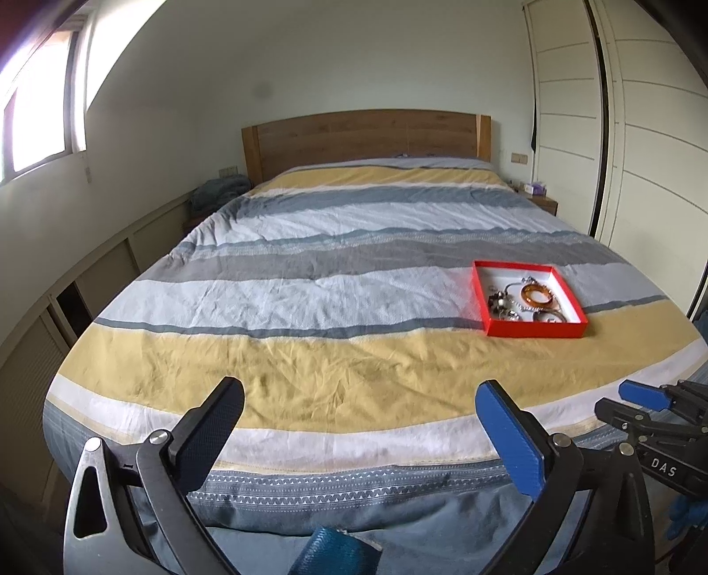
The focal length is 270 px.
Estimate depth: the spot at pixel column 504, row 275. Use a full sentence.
From the viewpoint of this photo, the spot at pixel column 504, row 275 is 55.9 centimeters away.

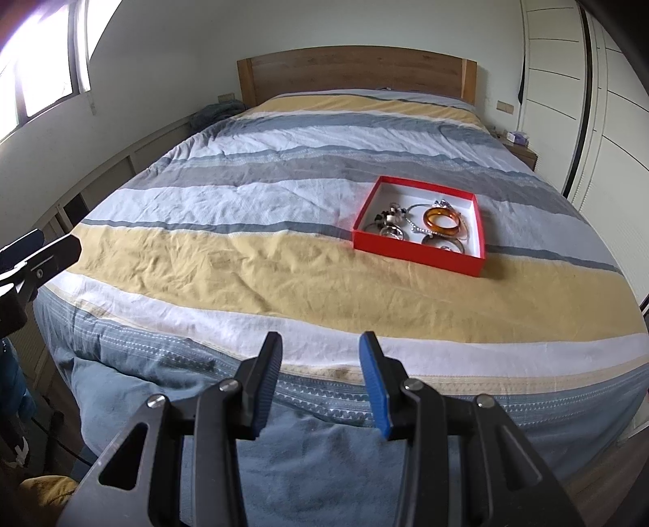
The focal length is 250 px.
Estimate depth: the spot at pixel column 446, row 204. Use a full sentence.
From the viewpoint of this photo, the spot at pixel column 446, row 204 is 43.7 centimeters away.

